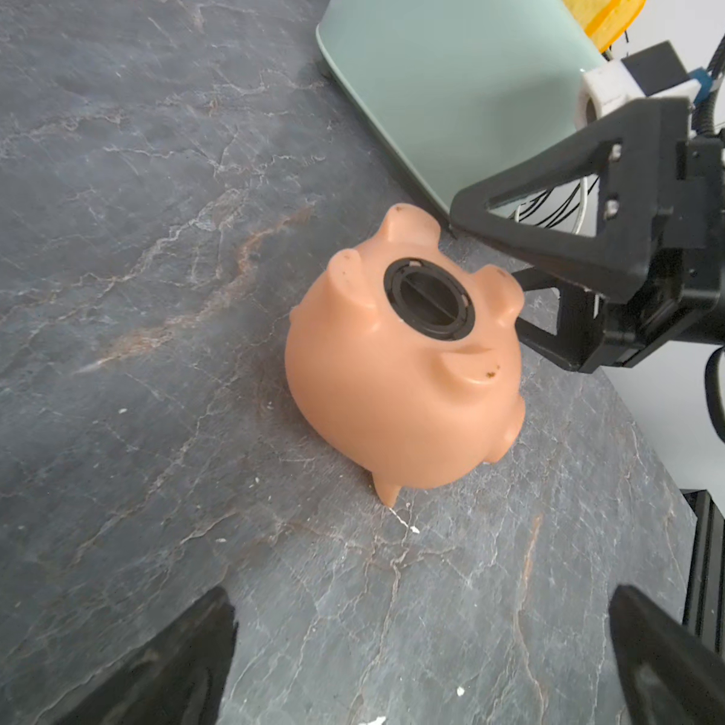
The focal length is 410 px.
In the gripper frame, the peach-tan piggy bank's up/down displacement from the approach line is 1.0 in up.
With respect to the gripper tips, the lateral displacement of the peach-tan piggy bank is 0.3 in to the left.
